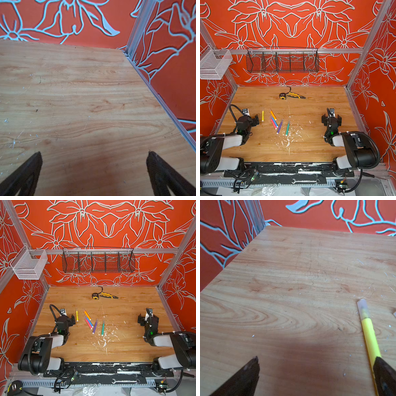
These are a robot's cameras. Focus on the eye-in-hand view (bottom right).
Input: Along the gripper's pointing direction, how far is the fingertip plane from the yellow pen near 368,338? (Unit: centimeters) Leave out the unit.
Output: 6
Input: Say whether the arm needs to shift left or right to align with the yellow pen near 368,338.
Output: right
